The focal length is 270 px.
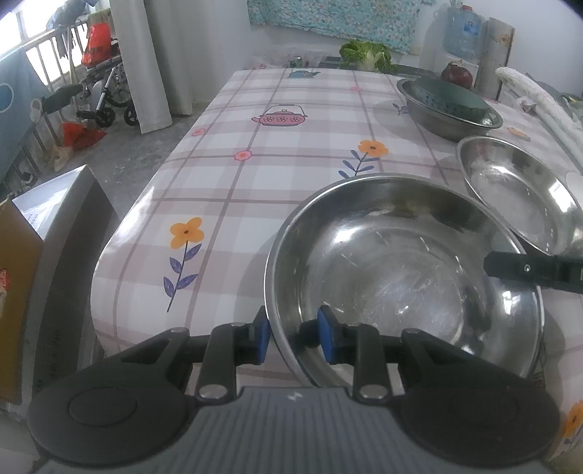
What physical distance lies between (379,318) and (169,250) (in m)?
0.170

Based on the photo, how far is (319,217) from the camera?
19.0cm

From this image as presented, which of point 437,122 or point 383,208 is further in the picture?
point 437,122

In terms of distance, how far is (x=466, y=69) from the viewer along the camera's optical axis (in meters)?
0.540

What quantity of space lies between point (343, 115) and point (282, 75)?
0.755 feet

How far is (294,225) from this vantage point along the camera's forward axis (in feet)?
0.576

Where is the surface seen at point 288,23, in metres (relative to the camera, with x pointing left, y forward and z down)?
(0.046, 1.522, -1.693)

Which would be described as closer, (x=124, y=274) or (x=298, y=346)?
(x=298, y=346)

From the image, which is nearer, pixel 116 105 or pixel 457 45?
pixel 457 45

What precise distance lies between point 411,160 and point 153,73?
4.995 feet

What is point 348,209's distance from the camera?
20.0 centimetres

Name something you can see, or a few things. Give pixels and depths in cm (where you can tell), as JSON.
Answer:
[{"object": "steel bowl", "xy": [401, 270], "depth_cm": 18.5}, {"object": "water jug", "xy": [462, 30]}, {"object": "plaid floral cloth", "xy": [276, 153], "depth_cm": 29.3}, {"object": "cabbage", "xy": [367, 54], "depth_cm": 58.3}, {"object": "grey case", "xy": [54, 233]}]

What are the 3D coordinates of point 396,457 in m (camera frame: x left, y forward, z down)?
(-0.020, 0.038, 0.040)

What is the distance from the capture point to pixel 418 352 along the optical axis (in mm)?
75

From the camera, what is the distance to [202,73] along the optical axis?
1.427m

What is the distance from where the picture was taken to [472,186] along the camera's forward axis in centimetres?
19.8

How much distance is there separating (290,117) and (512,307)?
1.135 feet

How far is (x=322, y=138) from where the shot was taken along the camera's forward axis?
12.25 inches
